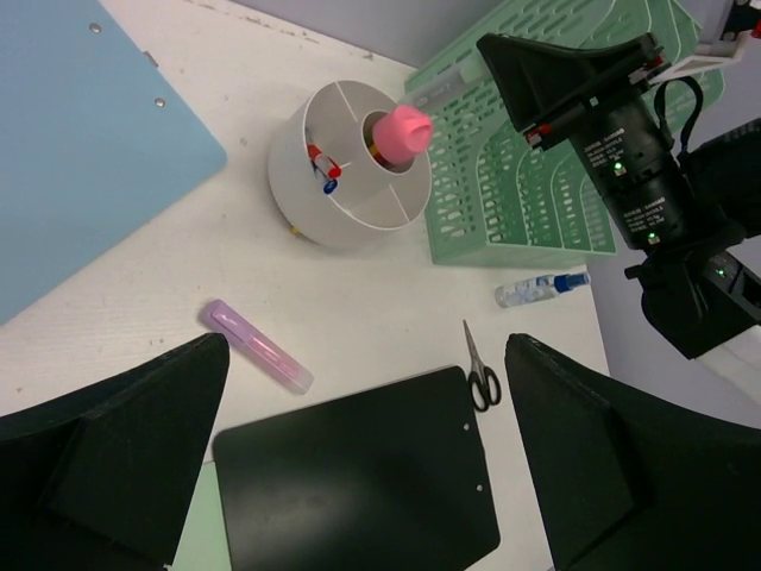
1. If the picture were mirrored horizontally, on which side of the purple highlighter seen at column 218, row 315 would the pink cap seen at column 402, row 133 show up, left or right?
[1] right [2] left
2
2. If a detector's box for the pink cap seen at column 402, row 133 landed squarely on the purple highlighter seen at column 218, row 315, is the box displaced to the right or left of where it belongs?
[1] left [2] right
1
